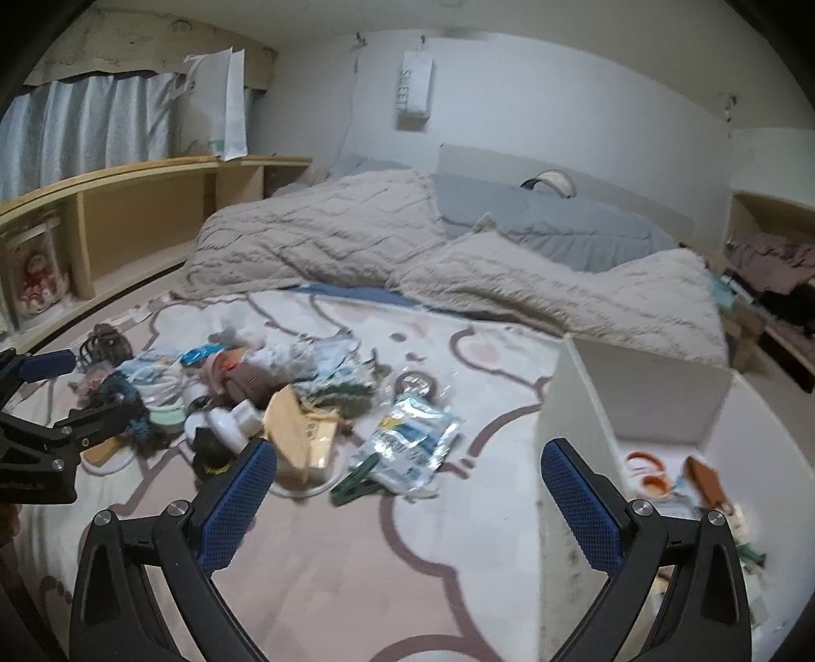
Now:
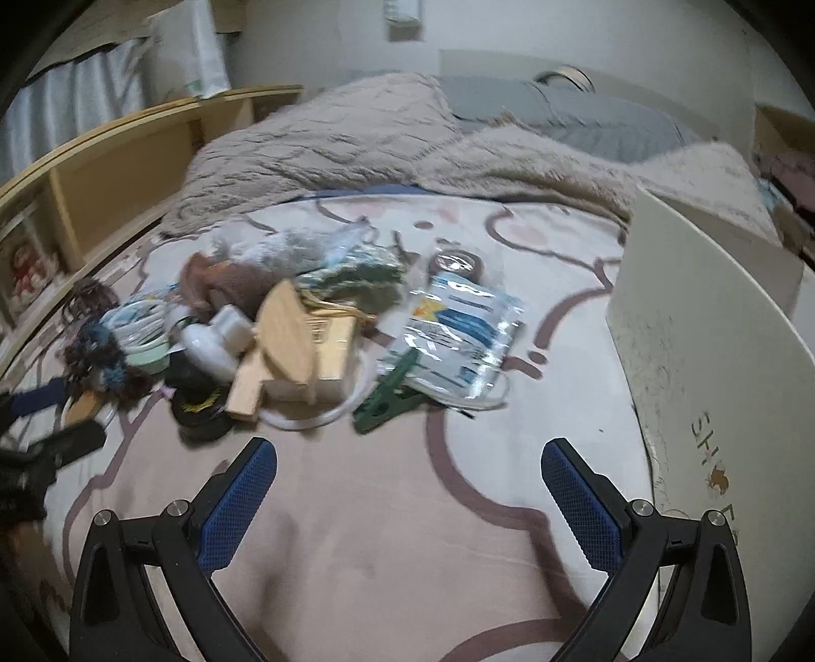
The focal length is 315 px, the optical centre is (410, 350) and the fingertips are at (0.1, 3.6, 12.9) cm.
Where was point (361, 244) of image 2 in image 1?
[346, 356]
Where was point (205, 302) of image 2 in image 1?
[223, 389]
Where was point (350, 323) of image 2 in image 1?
[333, 426]
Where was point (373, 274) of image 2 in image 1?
[352, 390]
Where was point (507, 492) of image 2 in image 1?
[431, 553]
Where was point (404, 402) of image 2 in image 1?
[367, 488]
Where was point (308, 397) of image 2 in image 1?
[302, 478]
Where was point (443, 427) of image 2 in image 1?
[392, 507]
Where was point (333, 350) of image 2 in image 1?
[320, 446]
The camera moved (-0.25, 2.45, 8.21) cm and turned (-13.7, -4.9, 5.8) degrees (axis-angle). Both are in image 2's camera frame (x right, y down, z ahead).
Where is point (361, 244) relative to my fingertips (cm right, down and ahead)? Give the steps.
In image 1: (346, 356)
Lens distortion: too large to triangulate
Depth by eye ≈ 25.4 cm
Right of the camera ≈ -4.1 cm
Down from the camera ≈ -9.0 cm
From the fingertips = (right, down, depth) − fingertips = (-4.1, -9.0, 25.4) − (0.1, 3.6, 12.9) = (-4.2, -12.6, 12.5) cm
Is that point where the fingertips would close? no
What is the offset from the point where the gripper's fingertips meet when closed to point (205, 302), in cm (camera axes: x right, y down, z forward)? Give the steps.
In image 1: (223, 389)
Lens distortion: too large to triangulate
Depth by eye ≈ 19.7 cm
Right of the camera ≈ -15.3 cm
Down from the camera ≈ -3.6 cm
From the fingertips = (right, down, depth) − fingertips = (-15.3, -3.6, 19.7) − (0.1, 3.6, 12.9) = (-15.4, -7.2, 6.8) cm
Is that point where the fingertips would close? no
